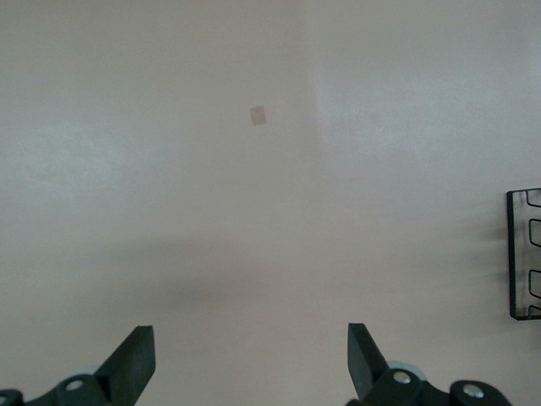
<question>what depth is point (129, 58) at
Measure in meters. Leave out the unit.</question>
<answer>0.550</answer>
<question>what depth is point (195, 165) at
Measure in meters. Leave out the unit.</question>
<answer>0.566</answer>
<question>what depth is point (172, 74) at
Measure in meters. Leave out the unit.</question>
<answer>0.551</answer>
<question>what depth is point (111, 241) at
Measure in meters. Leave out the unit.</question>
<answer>0.584</answer>
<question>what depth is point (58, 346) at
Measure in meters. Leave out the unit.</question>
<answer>0.605</answer>
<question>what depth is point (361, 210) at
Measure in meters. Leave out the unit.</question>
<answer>0.566</answer>
